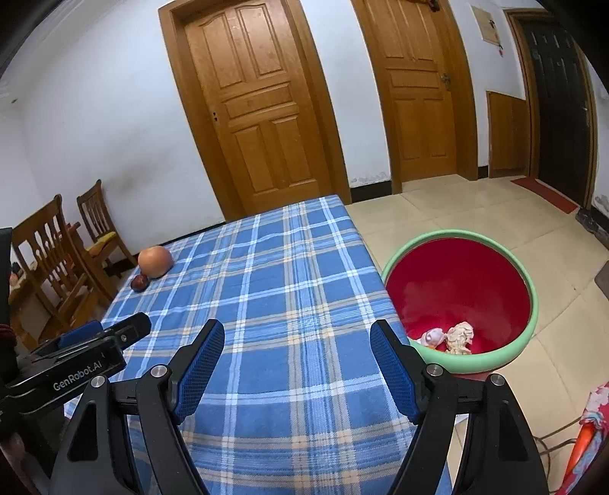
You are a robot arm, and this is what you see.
measured depth of the surface at column 475, row 158 - 1.55 m
more remote of the surface at column 354, row 273 and the surface at column 322, row 145 - the surface at column 322, row 145
the surface at column 178, row 181 depth - 1.52 m
distance from the surface at column 322, row 145 to the surface at column 501, row 281 - 1.69 m
the surface at column 501, row 281 depth estimate - 0.28 m
range to the surface at column 358, row 435 - 0.15 m
real distance the surface at column 475, row 158 to the surface at column 178, row 181 - 2.53 m
